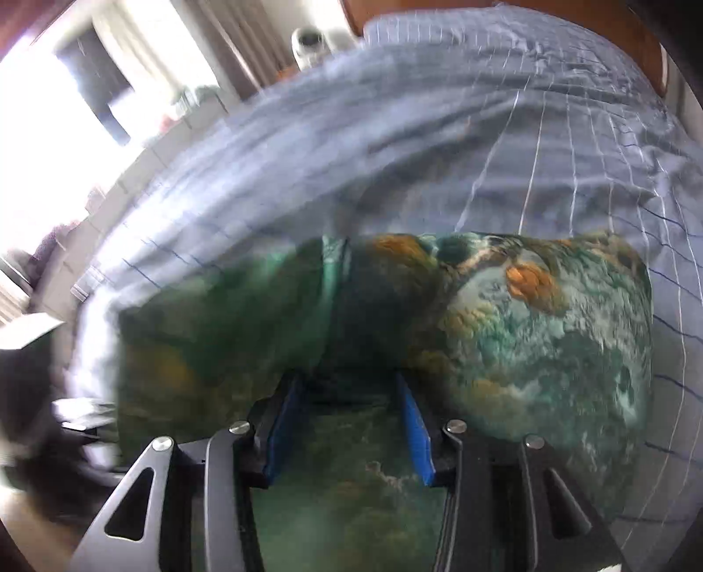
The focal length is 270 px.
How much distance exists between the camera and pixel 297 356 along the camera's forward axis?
123 millimetres

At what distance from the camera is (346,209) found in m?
0.213

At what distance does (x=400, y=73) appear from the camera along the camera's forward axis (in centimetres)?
41.7

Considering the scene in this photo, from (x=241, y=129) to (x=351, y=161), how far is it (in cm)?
36.4

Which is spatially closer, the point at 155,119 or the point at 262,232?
the point at 262,232

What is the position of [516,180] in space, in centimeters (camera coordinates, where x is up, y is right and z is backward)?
(11.4, 15.8, -19.5)

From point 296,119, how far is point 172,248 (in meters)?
0.290

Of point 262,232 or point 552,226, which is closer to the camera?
point 552,226

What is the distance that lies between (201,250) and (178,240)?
69 mm

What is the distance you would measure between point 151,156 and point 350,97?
5.416ft

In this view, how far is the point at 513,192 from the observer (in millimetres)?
188

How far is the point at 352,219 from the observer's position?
0.687ft

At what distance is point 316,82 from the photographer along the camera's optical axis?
0.512m

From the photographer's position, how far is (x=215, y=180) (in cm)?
33.1

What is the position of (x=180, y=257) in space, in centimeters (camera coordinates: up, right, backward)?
(5.1, -18.3, -25.5)

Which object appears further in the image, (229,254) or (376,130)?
(376,130)

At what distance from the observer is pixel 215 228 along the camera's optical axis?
25.7 cm
